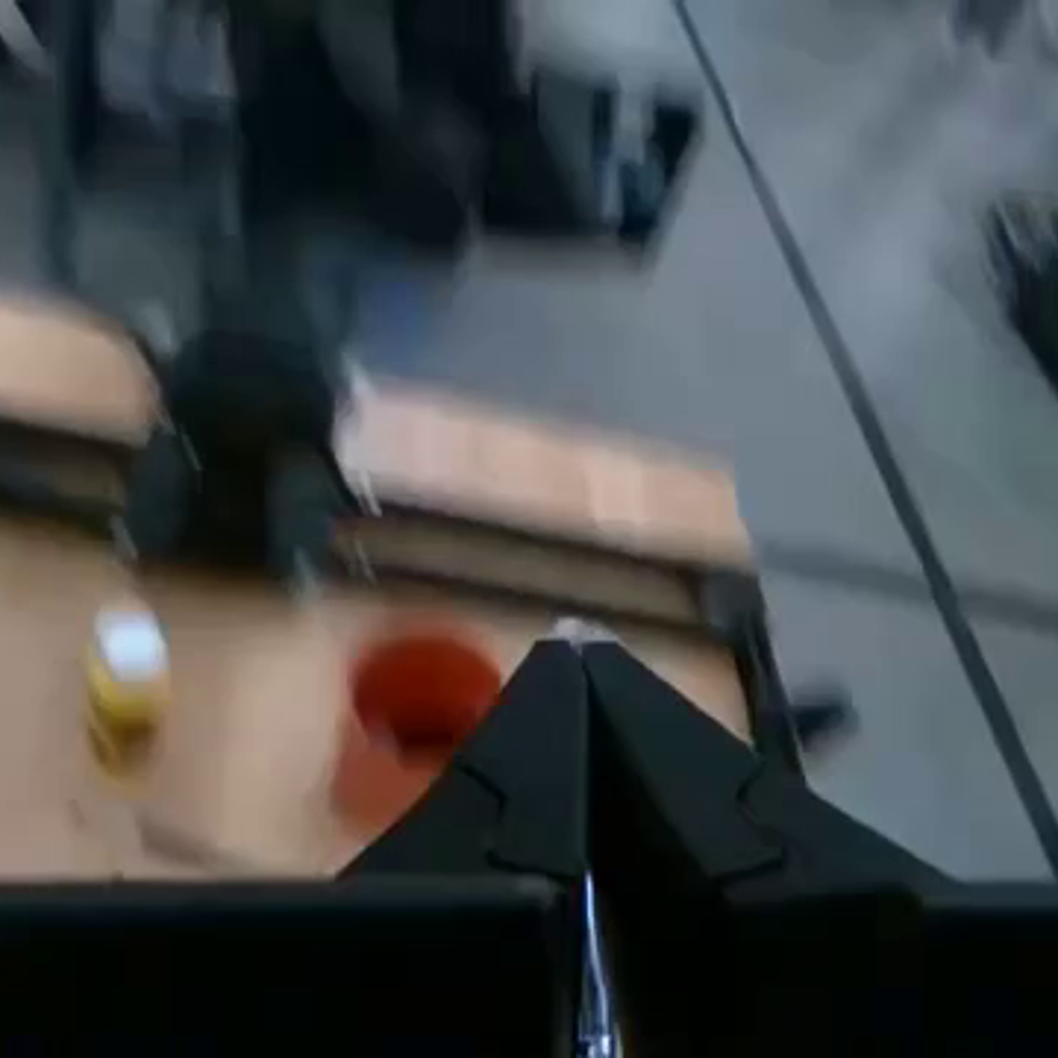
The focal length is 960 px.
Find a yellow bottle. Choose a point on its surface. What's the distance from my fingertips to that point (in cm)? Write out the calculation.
Where the fingertips would meet: at (588, 684), depth ≈ 10.9 cm
Yellow bottle: at (130, 680), depth ≈ 42.5 cm
Ahead = object depth - fingertip depth = 42.5 - 10.9 = 31.6 cm
Right of the fingertips ≈ -17.4 cm
Down from the fingertips ≈ 5.2 cm
Distance = sqrt(ahead^2 + right^2 + down^2) = sqrt(31.6^2 + (-17.4)^2 + 5.2^2) = 36.4 cm
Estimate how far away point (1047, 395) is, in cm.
308.6
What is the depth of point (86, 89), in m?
1.624
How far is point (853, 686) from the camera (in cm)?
192.7
